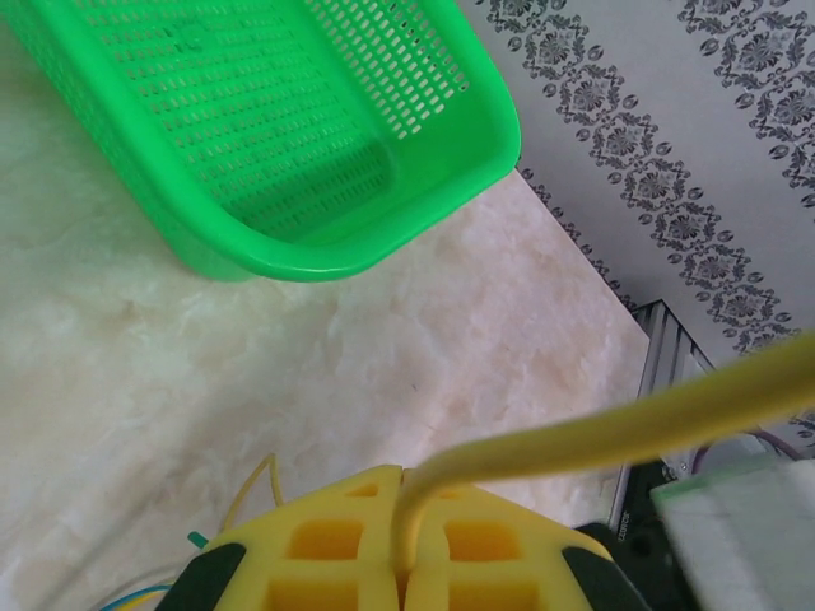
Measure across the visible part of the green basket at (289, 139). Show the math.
Physical size ~ 24.6 cm
Opposite edges: (96, 140), (518, 140)
Size in pixels = 518 - 96 = 422 px
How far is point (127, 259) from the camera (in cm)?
25.4
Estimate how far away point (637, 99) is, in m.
0.49
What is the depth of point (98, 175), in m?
0.26
